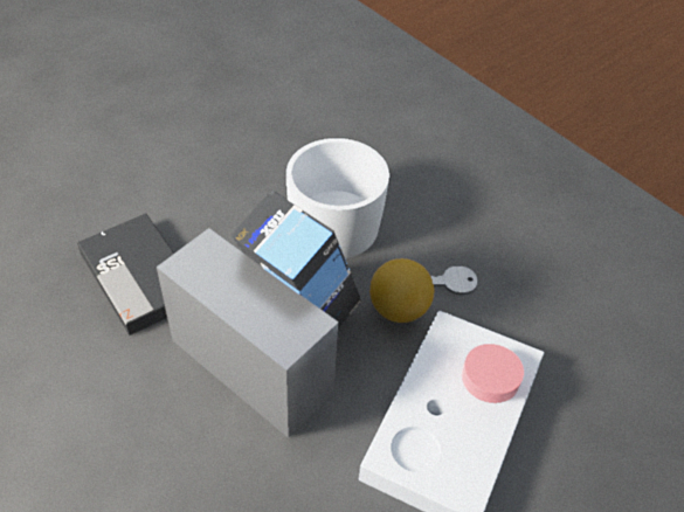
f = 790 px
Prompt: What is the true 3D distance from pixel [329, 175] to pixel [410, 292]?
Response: approximately 4.9 in

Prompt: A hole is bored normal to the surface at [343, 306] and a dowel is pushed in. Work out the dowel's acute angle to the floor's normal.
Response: approximately 90°

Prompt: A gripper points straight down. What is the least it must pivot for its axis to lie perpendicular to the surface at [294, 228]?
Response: approximately 19°

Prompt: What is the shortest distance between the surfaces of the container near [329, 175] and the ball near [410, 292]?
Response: approximately 1.2 in

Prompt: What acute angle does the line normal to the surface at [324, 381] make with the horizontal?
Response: approximately 0°

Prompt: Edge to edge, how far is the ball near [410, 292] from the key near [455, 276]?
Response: approximately 0.4 in

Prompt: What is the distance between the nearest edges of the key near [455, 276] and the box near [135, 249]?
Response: approximately 5.5 in

